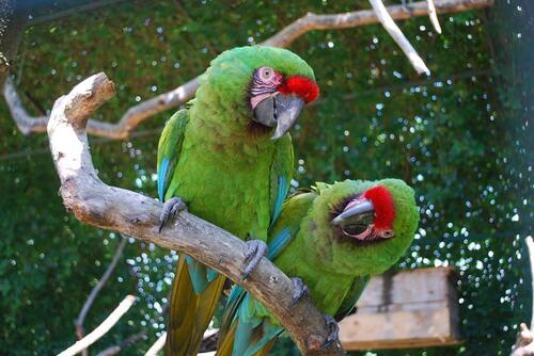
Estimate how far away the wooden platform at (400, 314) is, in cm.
176.1
